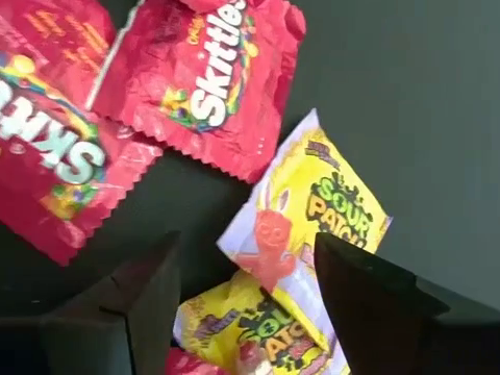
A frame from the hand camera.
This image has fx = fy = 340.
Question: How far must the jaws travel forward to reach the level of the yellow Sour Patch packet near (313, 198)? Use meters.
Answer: 0.036 meters.

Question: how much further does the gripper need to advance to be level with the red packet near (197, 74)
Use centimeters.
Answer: 3.1 centimeters.

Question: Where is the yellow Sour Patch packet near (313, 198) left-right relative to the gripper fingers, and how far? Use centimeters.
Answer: 2.9 centimeters to the right.

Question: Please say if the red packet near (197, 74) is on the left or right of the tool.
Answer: Left.

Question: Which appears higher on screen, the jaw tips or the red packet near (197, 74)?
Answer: The red packet near (197, 74).

